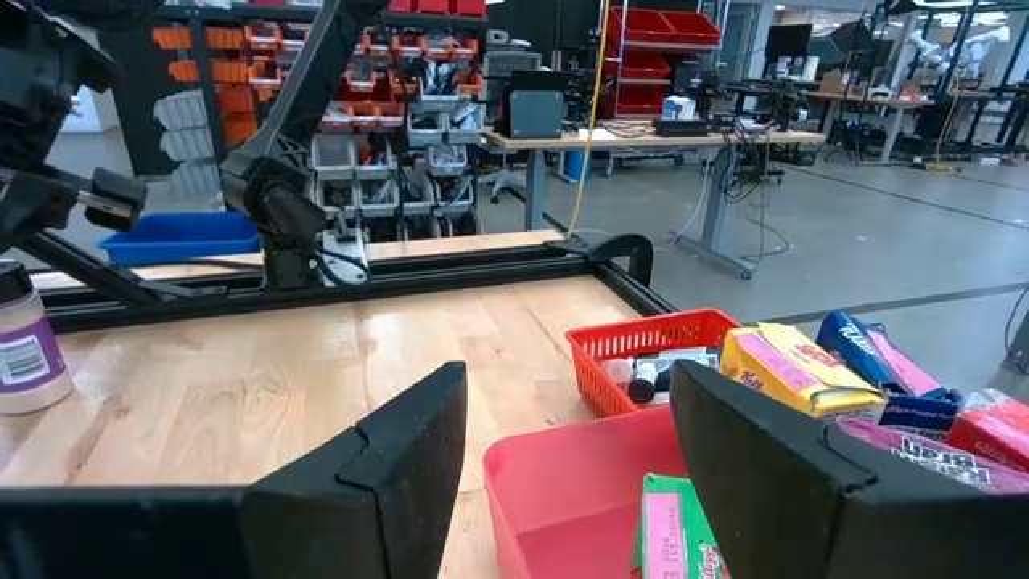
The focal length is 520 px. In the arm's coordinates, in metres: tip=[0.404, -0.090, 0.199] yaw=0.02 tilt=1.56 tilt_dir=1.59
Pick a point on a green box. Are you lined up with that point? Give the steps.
Green box: at (676, 528)
Where the gripper would land if lowered vertically: below the picture
Gap right in the picture ≈ 0.044 m
Gap up in the picture ≈ 0.037 m
Picture right, in the arm's axes = (cos(yaw), sin(yaw)) = (cos(0.02), sin(0.02)) = (1.000, 0.020)
Picture up, in the arm's axes = (-sin(yaw), cos(yaw)) = (-0.020, 1.000)
Move = gap right × picture right + gap up × picture up = 0.044 × (1.000, 0.020) + 0.037 × (-0.020, 1.000) = (0.043, 0.038) m
Target = tip + move = (0.404, -0.090) + (0.043, 0.038) = (0.447, -0.052) m
Length of the move = √(0.043² + 0.038²) = 0.057 m
Lined up (within 0.02 m)? 0.057 ≥ 0.02, so no
